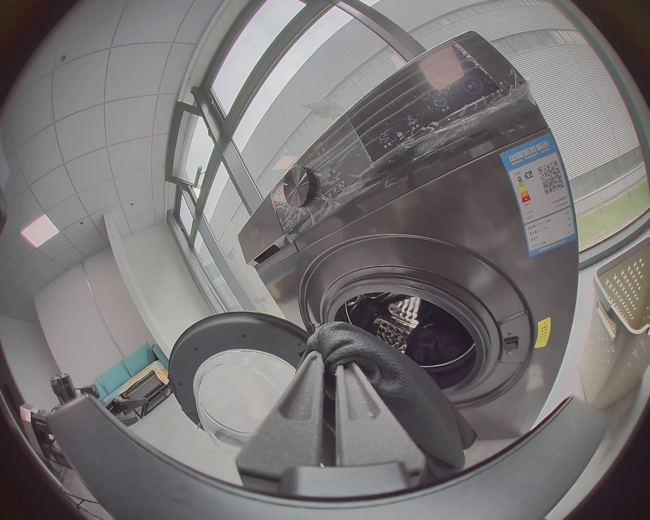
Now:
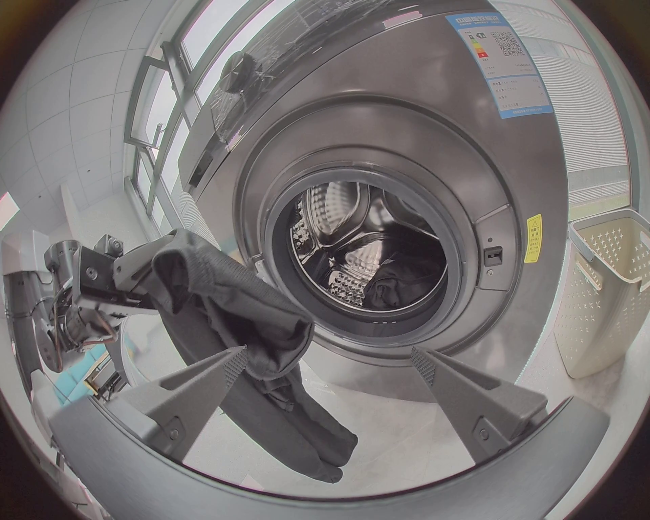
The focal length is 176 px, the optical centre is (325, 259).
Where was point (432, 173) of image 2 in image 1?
[466, 290]
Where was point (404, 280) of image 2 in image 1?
[443, 341]
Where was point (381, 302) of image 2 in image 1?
[422, 358]
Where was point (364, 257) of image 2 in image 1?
[403, 308]
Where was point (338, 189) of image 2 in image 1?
hidden
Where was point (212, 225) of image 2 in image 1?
[276, 296]
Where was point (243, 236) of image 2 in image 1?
[306, 309]
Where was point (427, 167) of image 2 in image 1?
[463, 286]
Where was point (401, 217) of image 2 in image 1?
hidden
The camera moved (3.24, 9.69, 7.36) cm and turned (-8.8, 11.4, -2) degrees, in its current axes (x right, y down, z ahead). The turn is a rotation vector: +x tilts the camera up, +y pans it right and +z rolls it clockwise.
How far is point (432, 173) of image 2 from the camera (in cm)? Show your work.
In image 1: (466, 290)
Lens distortion: too large to triangulate
Depth by eye ≈ 14.5 cm
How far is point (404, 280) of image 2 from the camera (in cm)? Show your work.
In image 1: (443, 341)
Lens distortion: too large to triangulate
Depth by eye ≈ 32.8 cm
